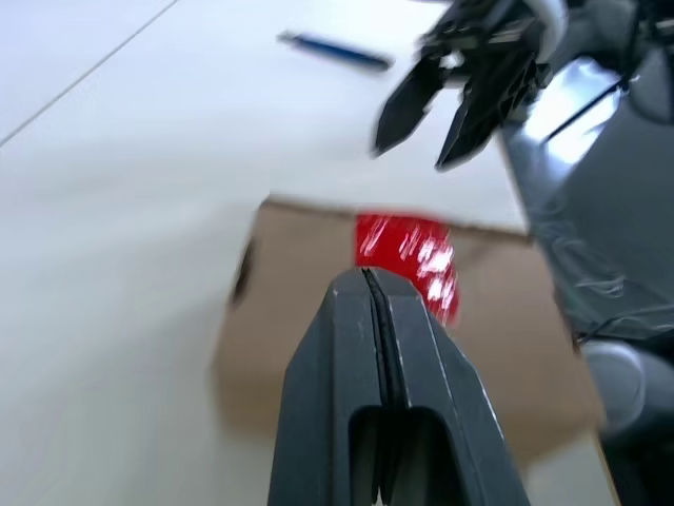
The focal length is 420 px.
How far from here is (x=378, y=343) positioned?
0.064 m

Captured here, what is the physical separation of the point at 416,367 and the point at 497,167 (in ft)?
1.152

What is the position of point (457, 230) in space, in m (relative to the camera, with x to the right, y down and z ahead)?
(0.060, -0.012, 0.203)

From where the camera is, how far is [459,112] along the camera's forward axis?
22.9cm

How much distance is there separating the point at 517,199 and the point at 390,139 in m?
0.158

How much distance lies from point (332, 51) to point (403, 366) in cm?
49.6

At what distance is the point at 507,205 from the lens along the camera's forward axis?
1.115 feet

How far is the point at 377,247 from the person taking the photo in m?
0.193

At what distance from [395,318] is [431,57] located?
0.213 m

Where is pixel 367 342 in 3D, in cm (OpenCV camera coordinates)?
(0.5, 1.3, 6.4)

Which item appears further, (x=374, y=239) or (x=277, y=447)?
(x=374, y=239)

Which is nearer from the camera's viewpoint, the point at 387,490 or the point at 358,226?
the point at 387,490

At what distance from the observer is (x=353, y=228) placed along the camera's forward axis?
0.201 metres

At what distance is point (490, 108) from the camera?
0.220 m

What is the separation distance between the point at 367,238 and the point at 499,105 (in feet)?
0.346

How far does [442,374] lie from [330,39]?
53.3cm

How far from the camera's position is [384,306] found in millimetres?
71

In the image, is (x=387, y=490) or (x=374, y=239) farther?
(x=374, y=239)

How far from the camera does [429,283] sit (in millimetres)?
180

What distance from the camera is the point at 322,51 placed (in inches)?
19.13

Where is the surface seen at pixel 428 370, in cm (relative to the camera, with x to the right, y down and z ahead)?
(1.3, 1.7, 6.0)
